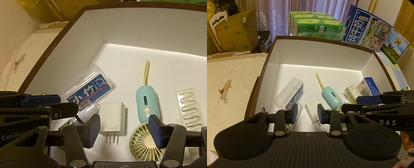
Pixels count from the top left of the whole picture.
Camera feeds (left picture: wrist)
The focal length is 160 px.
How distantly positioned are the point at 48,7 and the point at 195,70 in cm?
131.2

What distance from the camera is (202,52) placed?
24.8 centimetres

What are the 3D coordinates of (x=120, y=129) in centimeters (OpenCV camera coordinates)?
(2.6, 7.0, 23.5)

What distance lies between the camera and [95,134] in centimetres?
11.2

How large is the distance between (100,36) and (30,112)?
0.283 m

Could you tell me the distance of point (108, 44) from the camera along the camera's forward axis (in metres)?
0.382

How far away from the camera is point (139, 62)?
315mm

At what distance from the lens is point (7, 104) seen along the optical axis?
6.78 inches

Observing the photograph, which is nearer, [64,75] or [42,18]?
[64,75]

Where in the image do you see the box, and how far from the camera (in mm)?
(178, 26), 235 mm

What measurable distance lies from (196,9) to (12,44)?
151.8 centimetres

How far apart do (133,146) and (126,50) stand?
219 millimetres

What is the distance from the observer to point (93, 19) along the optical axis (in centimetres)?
32.6

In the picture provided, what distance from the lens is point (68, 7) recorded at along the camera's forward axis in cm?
108.1

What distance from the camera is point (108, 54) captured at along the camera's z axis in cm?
36.5

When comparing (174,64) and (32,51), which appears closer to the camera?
(174,64)

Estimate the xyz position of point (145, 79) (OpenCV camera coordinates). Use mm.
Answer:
(77, -8, 286)

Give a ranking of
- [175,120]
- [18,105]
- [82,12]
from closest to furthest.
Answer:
[18,105], [175,120], [82,12]
